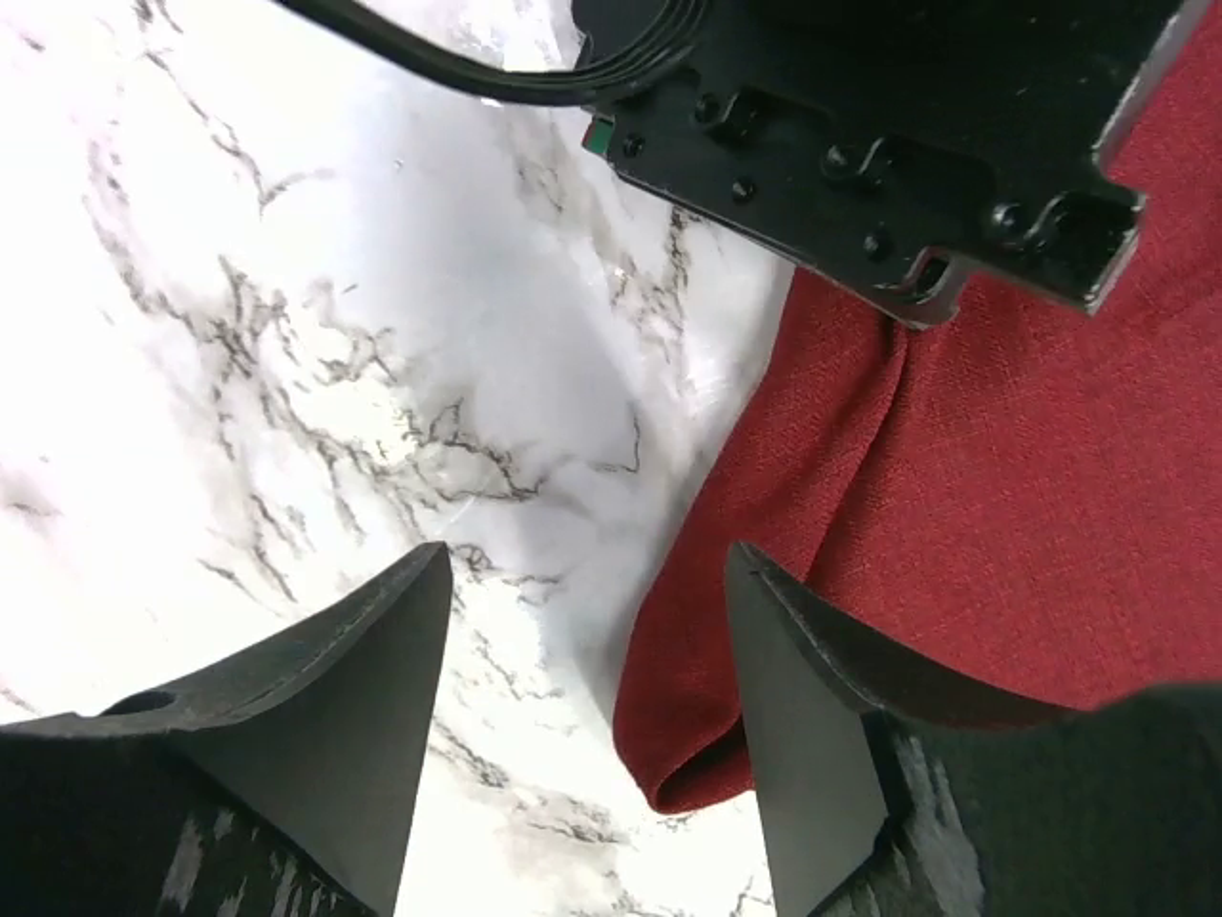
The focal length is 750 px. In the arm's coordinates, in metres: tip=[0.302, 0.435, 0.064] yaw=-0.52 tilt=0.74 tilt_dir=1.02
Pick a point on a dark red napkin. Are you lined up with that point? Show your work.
Dark red napkin: at (995, 482)
Spot straight below the gripper: (587, 515)
Gap right in the image ≈ 0.107 m
Gap up in the image ≈ 0.007 m
Image right, in the arm's axes = (cos(yaw), sin(yaw)) = (cos(-0.52), sin(-0.52)) = (0.868, -0.497)
Image up, in the arm's axes = (-sin(yaw), cos(yaw)) = (0.497, 0.868)
Move = gap right × image right + gap up × image up = 0.107 × (0.868, -0.497) + 0.007 × (0.497, 0.868) = (0.096, -0.047) m
New position = tip + move = (0.302, 0.435) + (0.096, -0.047) = (0.398, 0.388) m
Distance to move = √(0.096² + (-0.047)²) = 0.107 m
Lined up (within 0.02 m)? 0.107 ≥ 0.02, so no
